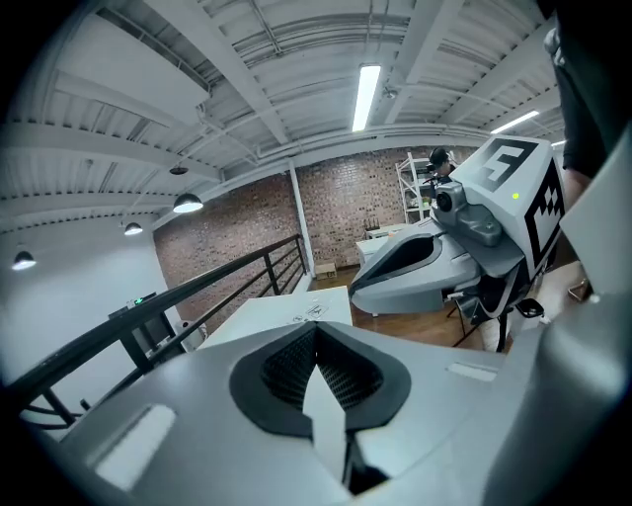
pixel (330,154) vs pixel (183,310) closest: pixel (330,154)
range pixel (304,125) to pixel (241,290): 2.68 m
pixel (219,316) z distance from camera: 3.75 m
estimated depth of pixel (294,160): 2.69 m
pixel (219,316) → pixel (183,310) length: 1.81 m
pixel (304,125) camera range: 2.12 m
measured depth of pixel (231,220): 3.20 m
